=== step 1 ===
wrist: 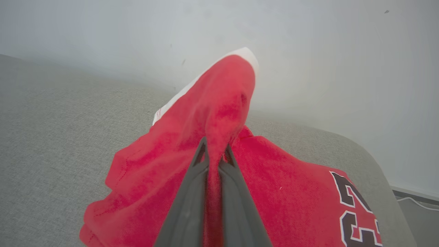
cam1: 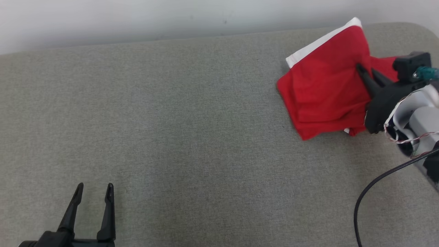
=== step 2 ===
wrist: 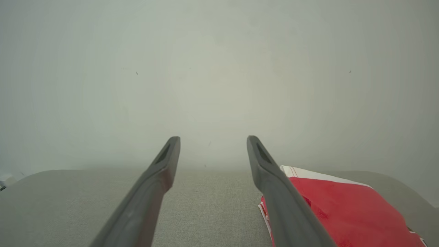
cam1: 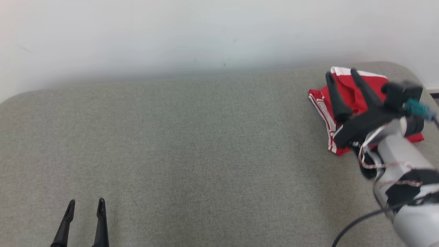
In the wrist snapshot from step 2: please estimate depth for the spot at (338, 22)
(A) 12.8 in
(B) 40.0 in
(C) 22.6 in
(A) 12.8 in
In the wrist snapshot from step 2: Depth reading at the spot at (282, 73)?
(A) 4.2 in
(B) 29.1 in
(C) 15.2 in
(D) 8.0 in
(C) 15.2 in
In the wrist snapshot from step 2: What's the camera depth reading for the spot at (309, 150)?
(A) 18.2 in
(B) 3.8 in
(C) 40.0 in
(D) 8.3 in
(A) 18.2 in
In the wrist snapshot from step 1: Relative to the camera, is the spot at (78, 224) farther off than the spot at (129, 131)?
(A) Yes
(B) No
(B) No
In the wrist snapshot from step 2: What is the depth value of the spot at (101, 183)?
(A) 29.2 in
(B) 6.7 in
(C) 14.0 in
(C) 14.0 in
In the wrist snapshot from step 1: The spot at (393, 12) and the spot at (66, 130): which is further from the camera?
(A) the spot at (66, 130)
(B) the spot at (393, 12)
(B) the spot at (393, 12)
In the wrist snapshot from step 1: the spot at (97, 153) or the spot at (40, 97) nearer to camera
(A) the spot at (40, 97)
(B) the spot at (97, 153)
(B) the spot at (97, 153)
